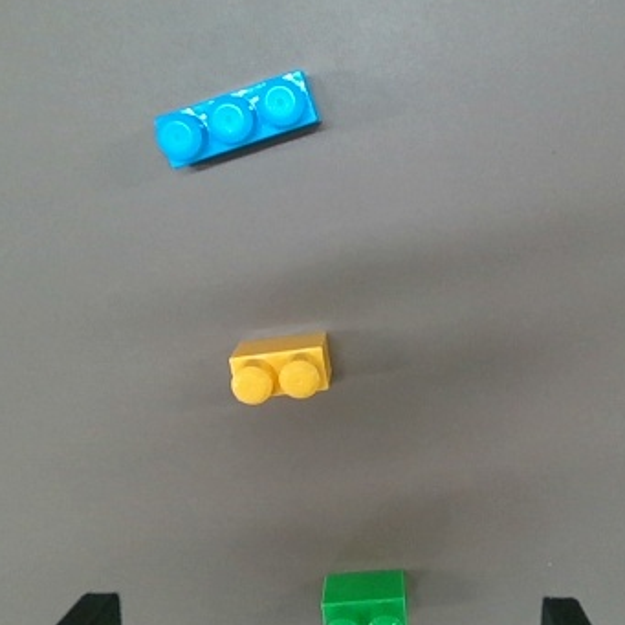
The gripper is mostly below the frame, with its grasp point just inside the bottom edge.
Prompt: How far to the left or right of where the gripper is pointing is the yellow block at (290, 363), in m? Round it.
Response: left: 0.05 m

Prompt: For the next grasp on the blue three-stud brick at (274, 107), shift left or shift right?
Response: left

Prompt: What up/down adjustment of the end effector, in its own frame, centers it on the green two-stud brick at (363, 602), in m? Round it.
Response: down: 0.16 m

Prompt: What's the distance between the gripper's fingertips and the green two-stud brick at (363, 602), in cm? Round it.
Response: 39 cm

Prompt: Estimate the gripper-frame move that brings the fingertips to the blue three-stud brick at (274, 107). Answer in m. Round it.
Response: left: 0.05 m; up: 0.18 m; forward: 0.27 m

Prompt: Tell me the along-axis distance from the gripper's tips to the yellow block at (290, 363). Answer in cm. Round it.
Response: 30 cm

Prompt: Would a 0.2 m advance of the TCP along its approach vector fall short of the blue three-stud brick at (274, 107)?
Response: yes

